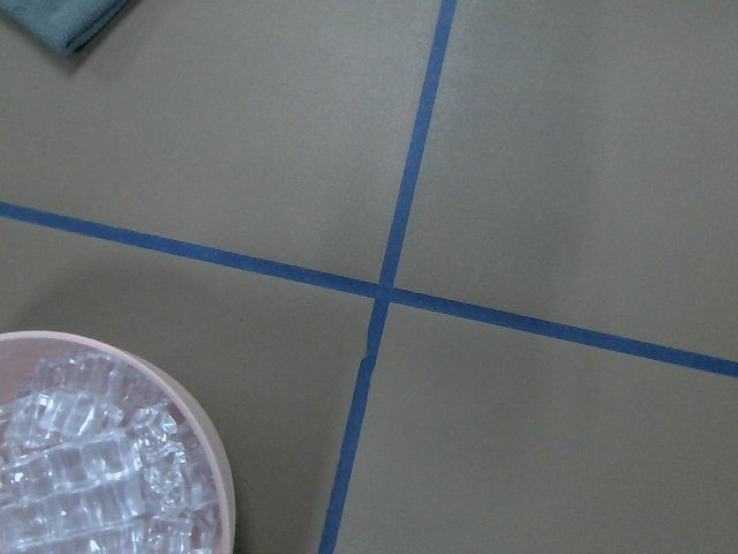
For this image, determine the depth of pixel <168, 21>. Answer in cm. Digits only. 38.2
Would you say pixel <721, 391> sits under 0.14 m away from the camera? No
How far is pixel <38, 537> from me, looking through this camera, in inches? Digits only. 11.5
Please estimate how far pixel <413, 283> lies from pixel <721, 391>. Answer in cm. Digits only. 21.1
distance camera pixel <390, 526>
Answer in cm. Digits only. 34.3
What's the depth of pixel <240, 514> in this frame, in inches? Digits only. 13.6
